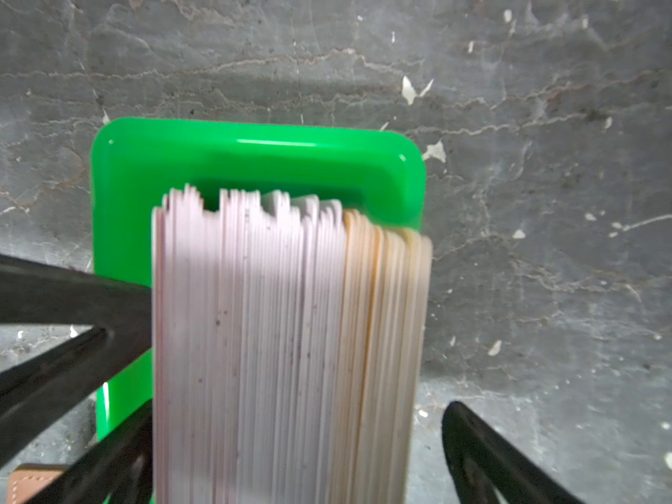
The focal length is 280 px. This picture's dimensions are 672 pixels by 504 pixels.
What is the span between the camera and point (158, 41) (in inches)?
4.32

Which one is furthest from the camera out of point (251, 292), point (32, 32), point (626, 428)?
point (626, 428)

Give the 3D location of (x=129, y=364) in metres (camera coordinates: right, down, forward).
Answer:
(-0.060, 0.031, 0.076)

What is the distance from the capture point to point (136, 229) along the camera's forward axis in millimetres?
81

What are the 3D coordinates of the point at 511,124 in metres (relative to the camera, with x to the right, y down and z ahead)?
(0.067, -0.046, 0.118)

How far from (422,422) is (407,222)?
9.5 centimetres

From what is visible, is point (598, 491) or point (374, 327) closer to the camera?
point (374, 327)

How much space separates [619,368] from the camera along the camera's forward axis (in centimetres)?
12.9

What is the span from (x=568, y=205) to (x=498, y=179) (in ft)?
0.09

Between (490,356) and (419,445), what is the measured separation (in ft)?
0.16

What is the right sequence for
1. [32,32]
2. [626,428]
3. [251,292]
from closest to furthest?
[251,292] → [32,32] → [626,428]

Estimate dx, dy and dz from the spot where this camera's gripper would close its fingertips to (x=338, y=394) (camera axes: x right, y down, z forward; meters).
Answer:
(0.012, -0.017, -0.021)

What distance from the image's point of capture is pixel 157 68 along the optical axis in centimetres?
11.1

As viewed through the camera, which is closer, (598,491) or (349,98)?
(349,98)

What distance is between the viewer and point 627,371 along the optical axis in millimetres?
130

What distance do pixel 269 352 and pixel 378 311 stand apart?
2.9 centimetres

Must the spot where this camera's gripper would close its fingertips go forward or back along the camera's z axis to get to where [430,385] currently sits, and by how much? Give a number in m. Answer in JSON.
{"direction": "forward", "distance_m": 0.035}

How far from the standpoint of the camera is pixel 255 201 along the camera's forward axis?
6.8cm

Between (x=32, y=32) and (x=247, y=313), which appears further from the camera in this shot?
(x=32, y=32)

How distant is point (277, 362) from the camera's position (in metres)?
0.07

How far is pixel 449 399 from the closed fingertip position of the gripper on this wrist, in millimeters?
71

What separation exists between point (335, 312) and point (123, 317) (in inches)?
2.28

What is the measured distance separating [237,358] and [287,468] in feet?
0.10

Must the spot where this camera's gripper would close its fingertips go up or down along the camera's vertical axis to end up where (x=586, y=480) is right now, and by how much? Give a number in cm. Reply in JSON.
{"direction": "down", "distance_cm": 4.1}

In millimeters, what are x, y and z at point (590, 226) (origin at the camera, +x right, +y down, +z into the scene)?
(99, -9, 123)

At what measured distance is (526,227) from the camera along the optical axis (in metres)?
0.12

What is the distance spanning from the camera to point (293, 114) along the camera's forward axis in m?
0.11
